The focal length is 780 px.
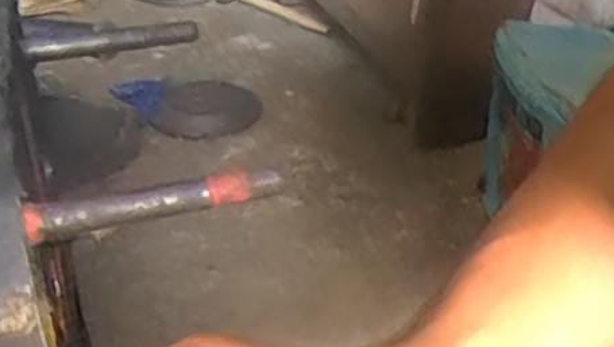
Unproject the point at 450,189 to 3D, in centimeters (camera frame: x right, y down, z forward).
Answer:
(14.4, 1.6, 78.5)

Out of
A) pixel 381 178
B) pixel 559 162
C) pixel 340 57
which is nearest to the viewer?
pixel 559 162

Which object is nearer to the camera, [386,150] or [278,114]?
[386,150]

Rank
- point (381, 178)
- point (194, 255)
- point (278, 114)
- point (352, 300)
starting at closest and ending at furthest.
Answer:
point (352, 300), point (194, 255), point (381, 178), point (278, 114)

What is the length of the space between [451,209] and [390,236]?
2.96 inches

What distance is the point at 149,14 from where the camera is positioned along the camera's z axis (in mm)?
1346

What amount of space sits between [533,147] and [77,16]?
0.888 m

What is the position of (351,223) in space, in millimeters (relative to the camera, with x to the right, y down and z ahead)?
(42, 48, 743)

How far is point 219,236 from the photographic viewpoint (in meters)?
0.725

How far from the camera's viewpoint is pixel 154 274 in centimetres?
68.5

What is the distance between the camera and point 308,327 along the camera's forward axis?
0.608m

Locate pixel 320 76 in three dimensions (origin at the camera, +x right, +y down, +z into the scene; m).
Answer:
(0.018, -0.128, 1.033)

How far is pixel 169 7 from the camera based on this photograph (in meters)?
1.314

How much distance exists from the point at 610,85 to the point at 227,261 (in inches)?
16.66

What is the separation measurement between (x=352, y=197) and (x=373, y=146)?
0.109 meters

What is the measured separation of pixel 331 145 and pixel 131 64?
0.380 m

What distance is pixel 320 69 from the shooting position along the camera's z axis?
104.5 cm

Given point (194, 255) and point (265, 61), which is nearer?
point (194, 255)

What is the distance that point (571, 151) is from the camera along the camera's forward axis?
0.330 m

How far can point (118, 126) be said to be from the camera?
0.859 meters

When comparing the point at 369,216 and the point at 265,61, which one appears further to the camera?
the point at 265,61

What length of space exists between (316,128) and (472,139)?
18.1cm

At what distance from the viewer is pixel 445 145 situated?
2.797 feet
